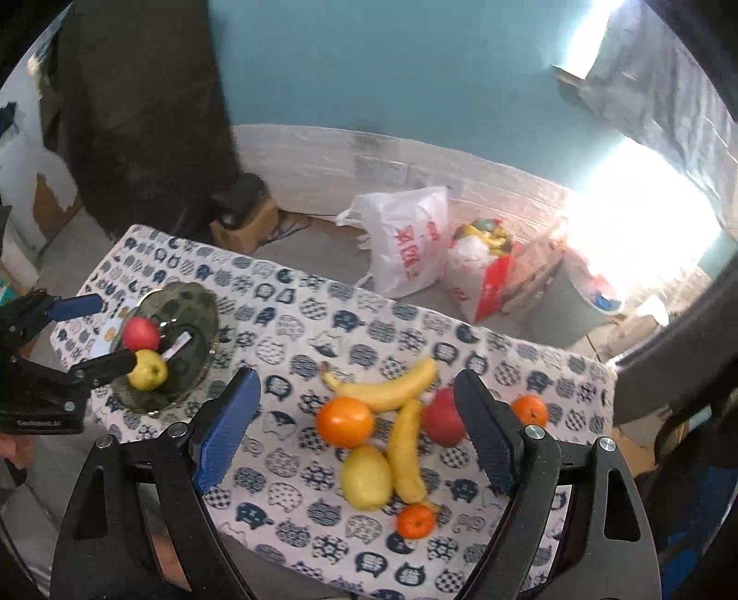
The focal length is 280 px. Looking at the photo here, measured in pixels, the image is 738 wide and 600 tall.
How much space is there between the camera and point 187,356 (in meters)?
0.404

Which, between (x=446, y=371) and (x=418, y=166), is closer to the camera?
(x=446, y=371)

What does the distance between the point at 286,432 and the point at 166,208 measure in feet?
2.754

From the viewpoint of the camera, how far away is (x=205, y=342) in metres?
0.418

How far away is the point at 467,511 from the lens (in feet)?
0.887

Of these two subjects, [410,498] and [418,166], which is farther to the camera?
[418,166]

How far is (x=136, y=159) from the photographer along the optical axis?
561mm

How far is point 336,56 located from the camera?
0.560 metres

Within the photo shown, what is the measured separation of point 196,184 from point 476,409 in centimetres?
107.5

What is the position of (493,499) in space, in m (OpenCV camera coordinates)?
(0.181, 0.265, 0.275)

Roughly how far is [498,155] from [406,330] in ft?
1.894

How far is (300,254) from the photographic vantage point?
103.1 centimetres

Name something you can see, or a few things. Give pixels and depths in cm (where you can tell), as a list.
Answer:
- green glass plate (194,305)
- yellow pear (367,478): 25.9 cm
- paper strip (178,346): 41.5 cm
- red apple (141,335): 36.5 cm
- yellow-green apple (148,369): 33.1 cm

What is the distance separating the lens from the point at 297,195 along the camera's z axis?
102.8cm

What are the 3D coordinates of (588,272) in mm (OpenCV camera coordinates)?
(600, -69, 554)

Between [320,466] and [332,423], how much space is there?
0.254 ft

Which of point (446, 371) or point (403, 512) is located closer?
point (403, 512)

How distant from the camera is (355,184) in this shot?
900mm
